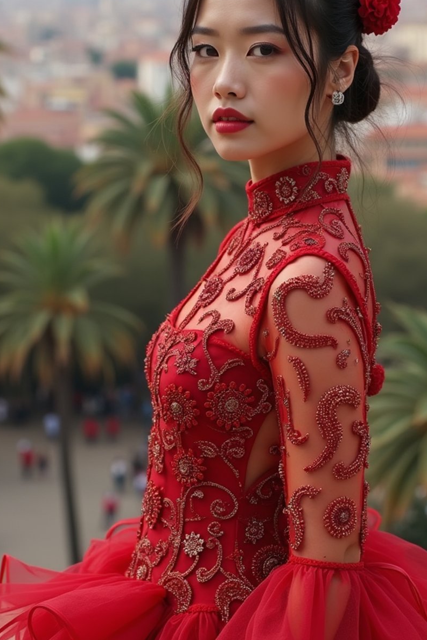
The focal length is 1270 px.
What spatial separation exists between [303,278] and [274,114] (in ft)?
1.28

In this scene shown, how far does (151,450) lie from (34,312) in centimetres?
2411

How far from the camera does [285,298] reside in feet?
8.30

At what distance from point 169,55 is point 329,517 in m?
1.16

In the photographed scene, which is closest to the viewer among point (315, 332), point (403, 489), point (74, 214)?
point (315, 332)

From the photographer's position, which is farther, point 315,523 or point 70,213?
point 70,213

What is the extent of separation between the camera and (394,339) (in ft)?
55.2

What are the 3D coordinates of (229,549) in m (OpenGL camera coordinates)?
(0.03, -0.49, -2.74)

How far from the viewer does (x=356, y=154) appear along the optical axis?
119 inches

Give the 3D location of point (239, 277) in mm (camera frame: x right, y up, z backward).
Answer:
(57, 92, -2772)

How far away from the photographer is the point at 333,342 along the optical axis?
2.50 m

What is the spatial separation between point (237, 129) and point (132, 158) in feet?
80.9

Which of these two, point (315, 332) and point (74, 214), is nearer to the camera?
point (315, 332)

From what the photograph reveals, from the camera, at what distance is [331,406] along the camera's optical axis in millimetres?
2492

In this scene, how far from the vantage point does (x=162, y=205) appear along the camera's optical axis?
26.8m

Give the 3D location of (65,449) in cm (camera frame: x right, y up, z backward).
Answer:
(-299, -262, -2570)

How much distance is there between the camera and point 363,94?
294 centimetres

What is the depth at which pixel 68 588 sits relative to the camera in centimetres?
292

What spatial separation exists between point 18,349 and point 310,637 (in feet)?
78.7

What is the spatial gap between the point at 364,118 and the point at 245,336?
683 millimetres

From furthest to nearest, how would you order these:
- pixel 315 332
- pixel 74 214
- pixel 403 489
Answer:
pixel 74 214 > pixel 403 489 > pixel 315 332

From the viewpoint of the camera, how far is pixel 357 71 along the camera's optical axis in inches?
115

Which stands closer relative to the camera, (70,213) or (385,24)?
(385,24)
